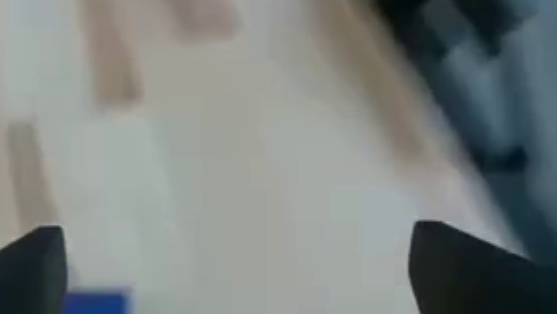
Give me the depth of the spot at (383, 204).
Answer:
205 millimeters
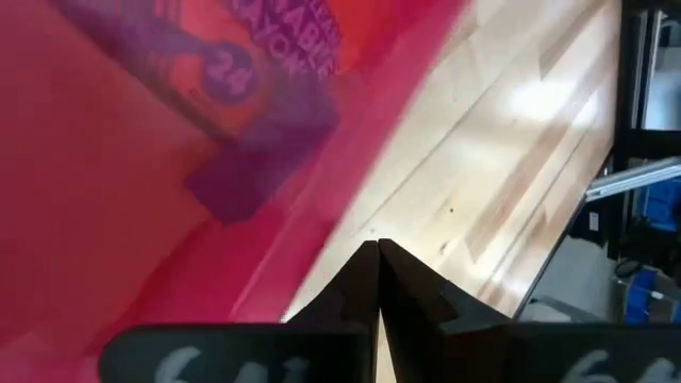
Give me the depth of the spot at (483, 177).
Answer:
278 millimeters
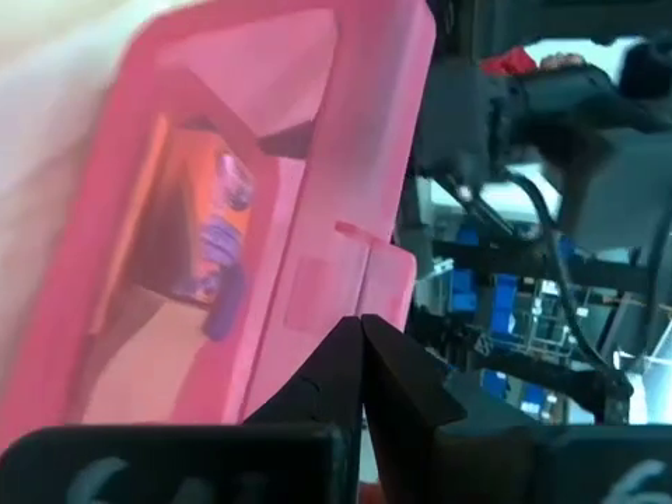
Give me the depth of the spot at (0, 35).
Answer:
181 millimeters
